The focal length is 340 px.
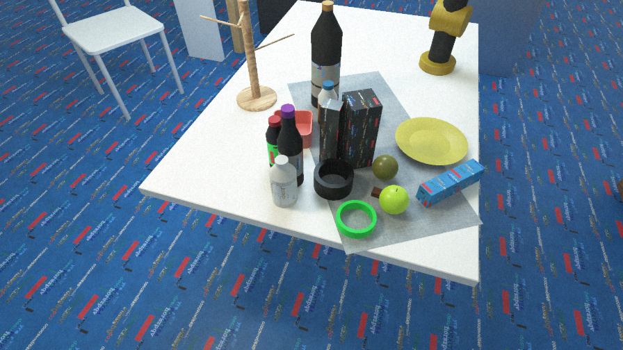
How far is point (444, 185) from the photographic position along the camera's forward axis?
0.819 meters

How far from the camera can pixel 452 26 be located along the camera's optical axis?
43.11 inches

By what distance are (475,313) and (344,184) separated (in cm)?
92.2

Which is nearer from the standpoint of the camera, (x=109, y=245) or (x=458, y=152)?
(x=458, y=152)

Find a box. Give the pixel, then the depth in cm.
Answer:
(330, 128), 83.3 cm

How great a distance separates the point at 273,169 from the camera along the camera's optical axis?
77.0cm

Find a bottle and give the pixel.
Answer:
[283,182]

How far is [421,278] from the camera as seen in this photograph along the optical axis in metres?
1.439

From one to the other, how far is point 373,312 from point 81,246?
130.9 centimetres

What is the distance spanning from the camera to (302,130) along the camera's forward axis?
1022 millimetres

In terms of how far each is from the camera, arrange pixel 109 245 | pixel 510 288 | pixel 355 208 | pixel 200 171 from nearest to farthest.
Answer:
pixel 355 208, pixel 200 171, pixel 510 288, pixel 109 245

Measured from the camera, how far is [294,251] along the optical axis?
5.002 feet

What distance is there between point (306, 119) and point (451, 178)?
1.453 ft

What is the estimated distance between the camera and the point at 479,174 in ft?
2.833

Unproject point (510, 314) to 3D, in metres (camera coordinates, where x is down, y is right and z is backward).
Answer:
(0.545, 0.772, -1.338)

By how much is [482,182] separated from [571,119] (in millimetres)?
889

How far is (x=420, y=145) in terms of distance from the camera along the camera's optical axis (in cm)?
97.7

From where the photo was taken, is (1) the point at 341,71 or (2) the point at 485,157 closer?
(1) the point at 341,71

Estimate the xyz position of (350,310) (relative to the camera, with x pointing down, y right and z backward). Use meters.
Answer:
(0.534, 0.154, -1.350)
